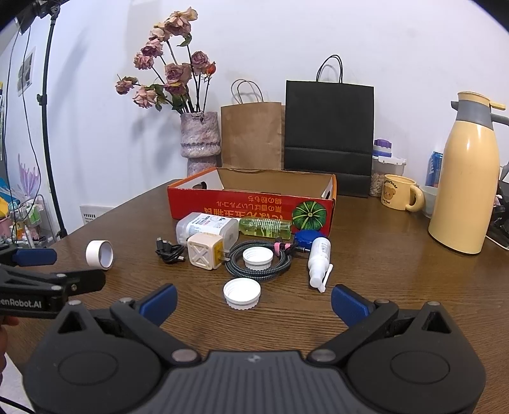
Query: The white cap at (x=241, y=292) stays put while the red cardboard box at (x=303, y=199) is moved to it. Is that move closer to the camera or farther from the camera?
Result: Closer
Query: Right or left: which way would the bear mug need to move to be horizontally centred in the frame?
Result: Left
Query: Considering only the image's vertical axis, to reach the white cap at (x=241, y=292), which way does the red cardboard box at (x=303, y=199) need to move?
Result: Down
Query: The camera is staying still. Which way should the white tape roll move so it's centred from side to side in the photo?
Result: Right
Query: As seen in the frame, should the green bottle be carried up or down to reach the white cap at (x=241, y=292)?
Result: Down
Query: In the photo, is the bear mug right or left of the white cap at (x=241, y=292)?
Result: Right
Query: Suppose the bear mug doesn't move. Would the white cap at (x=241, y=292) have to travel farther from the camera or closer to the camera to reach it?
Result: Farther
